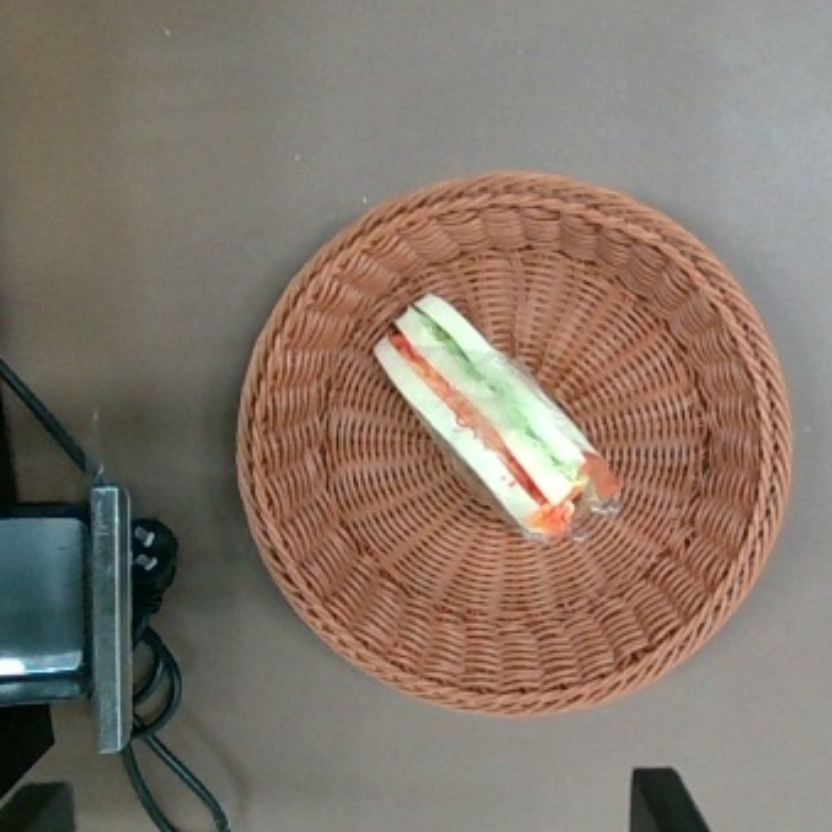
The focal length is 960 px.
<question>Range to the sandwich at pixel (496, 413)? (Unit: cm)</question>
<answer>The sandwich at pixel (496, 413) sits about 45.9 cm away.</answer>
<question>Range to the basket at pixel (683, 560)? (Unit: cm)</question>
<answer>The basket at pixel (683, 560) sits about 54.0 cm away.</answer>
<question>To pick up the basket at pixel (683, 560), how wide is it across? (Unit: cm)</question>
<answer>Approximately 29.2 cm.</answer>
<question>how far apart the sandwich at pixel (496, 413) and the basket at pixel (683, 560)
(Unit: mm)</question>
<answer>It comes to 155 mm.</answer>
